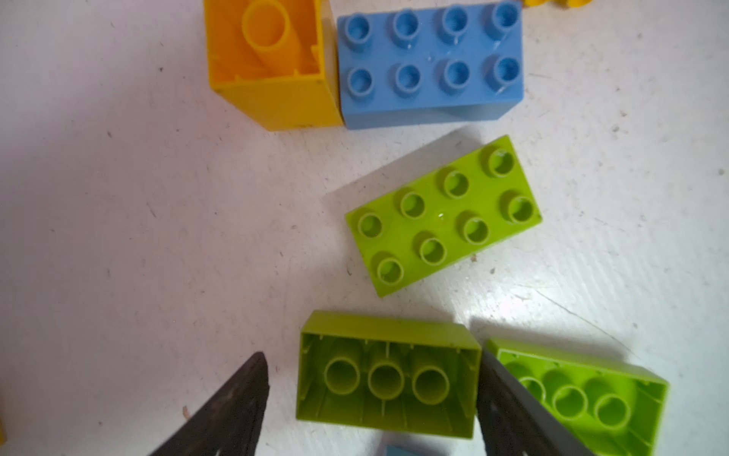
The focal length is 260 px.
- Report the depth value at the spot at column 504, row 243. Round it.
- Approx. 4 inches.
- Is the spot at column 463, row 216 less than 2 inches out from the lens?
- No.
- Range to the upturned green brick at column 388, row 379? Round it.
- Approx. 4 inches.
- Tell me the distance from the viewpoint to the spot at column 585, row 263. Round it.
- Approx. 4 inches.
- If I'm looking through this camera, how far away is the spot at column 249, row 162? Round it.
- Approx. 4 inches.
